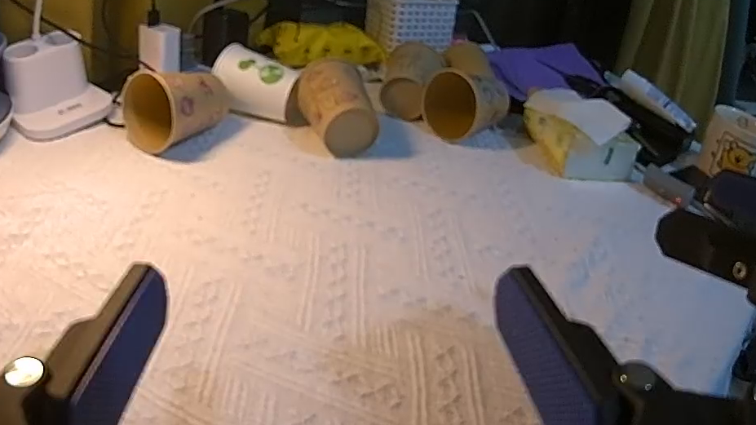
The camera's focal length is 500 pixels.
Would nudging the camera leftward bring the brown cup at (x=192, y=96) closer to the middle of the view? yes
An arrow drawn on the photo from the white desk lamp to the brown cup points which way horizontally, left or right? right
